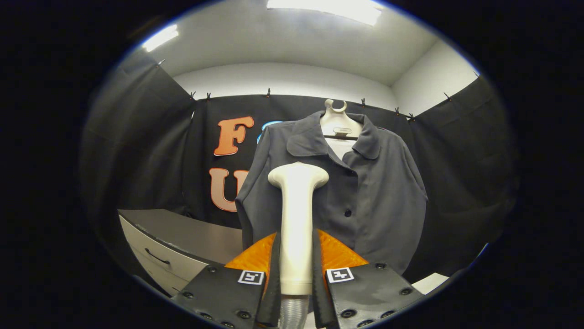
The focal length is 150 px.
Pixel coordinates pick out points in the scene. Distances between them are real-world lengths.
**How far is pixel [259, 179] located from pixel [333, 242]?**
219 mm.

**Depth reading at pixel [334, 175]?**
302 mm.

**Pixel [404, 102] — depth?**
1626 mm.

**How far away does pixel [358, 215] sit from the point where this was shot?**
280 mm.

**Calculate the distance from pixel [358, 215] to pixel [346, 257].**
221 mm.

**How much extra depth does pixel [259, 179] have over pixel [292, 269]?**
205 mm.

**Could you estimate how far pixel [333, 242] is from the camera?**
110 mm.

